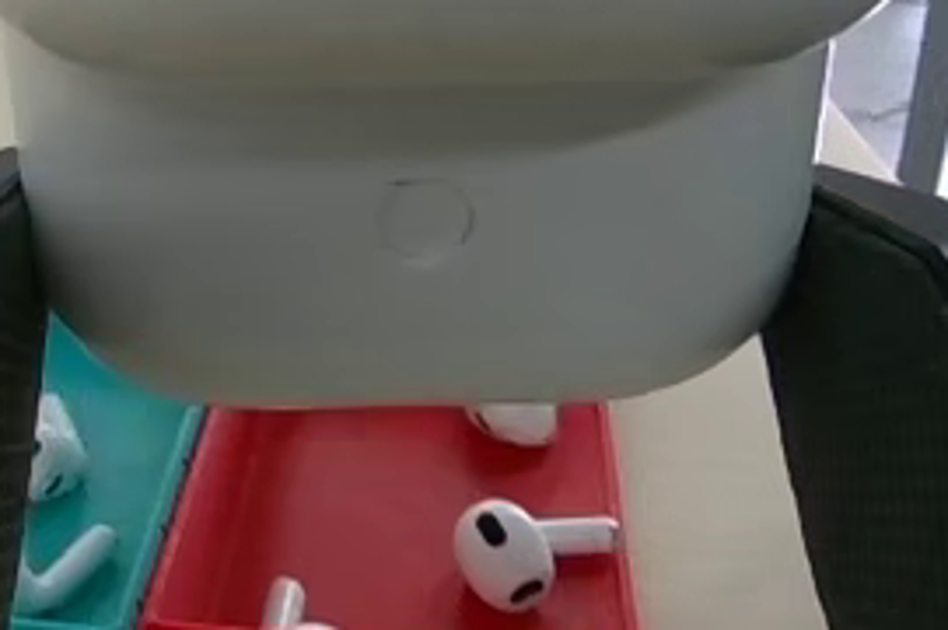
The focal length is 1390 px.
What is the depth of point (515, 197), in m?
0.085
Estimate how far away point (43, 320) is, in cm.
9.5
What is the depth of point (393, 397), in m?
0.092
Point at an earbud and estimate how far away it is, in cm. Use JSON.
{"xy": [508, 551], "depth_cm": 25.3}
